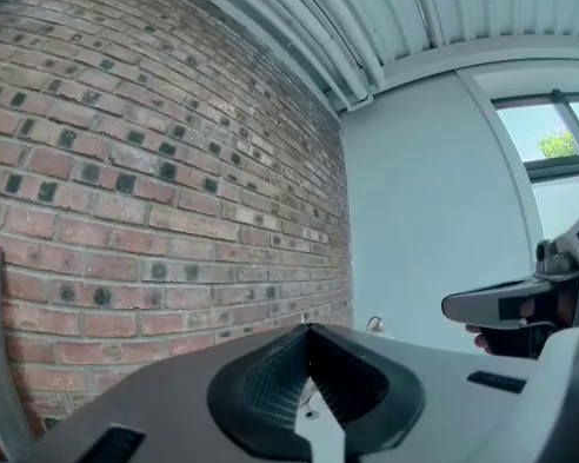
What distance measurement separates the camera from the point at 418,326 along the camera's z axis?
2.463ft

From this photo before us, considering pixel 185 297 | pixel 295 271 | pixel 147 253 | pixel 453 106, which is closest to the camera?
pixel 147 253

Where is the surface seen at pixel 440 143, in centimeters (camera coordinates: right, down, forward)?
(92.4, -57.4, 82.3)

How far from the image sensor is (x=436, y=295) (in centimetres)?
73.0

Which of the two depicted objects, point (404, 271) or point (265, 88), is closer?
point (265, 88)

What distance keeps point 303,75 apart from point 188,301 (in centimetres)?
138.9

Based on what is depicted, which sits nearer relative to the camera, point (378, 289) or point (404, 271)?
point (404, 271)

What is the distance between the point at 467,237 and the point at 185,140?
1.262 meters

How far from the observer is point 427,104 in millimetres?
895

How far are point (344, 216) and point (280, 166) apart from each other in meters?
0.575

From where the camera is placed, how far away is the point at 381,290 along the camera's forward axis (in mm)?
936

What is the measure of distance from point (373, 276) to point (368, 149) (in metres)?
0.902

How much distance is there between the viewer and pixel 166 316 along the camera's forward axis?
33.2cm

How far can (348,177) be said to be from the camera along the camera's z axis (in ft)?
4.025

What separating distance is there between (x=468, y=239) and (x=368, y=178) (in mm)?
729

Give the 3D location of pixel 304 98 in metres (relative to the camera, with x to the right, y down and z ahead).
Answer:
(0.072, -0.815, 0.951)

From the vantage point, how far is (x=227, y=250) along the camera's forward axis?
47.8 centimetres

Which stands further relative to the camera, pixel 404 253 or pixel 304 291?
pixel 404 253

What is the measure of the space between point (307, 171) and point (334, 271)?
1.746ft

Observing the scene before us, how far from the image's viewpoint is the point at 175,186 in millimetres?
396

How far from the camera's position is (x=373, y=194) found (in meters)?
1.083

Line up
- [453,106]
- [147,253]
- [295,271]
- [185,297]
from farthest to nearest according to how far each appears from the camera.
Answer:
[453,106], [295,271], [185,297], [147,253]

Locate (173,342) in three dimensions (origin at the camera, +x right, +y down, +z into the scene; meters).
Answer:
(-0.267, 0.243, 0.327)
